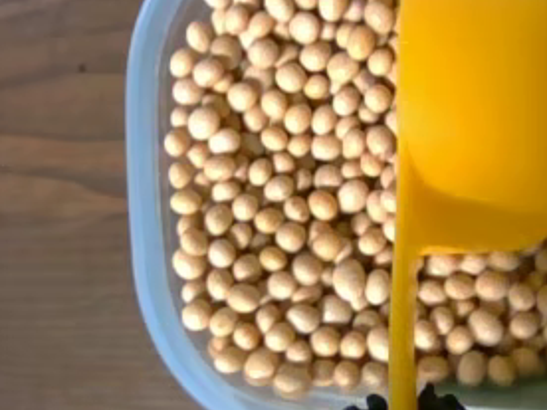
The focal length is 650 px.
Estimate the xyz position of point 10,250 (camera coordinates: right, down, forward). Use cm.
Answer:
(-10.1, 1.8, 27.2)

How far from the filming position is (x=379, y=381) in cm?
13.3

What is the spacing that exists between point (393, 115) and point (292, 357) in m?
0.06

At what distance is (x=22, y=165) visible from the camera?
0.27m

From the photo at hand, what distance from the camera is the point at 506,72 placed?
0.339 feet

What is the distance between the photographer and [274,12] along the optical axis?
14.2cm

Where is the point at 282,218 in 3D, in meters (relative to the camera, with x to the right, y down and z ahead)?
(0.003, 0.003, 0.145)

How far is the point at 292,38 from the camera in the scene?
0.14 metres

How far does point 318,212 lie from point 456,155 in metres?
0.04

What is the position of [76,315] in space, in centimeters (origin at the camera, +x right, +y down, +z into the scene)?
(-7.2, 4.2, 25.7)

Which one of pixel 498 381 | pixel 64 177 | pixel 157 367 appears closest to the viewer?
pixel 498 381

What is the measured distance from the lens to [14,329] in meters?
0.27

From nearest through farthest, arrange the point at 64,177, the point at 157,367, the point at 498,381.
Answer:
the point at 498,381
the point at 157,367
the point at 64,177

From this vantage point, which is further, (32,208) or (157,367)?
(32,208)

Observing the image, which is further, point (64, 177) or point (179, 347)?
point (64, 177)

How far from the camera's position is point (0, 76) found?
10.80 inches

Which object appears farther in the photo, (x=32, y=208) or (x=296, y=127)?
(x=32, y=208)

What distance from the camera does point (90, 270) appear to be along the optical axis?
25.4cm

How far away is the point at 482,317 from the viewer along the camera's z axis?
13.2 centimetres

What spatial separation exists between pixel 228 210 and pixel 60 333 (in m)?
0.14

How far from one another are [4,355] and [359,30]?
20.8cm

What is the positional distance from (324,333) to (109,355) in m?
0.13

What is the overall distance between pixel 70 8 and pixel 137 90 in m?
0.13
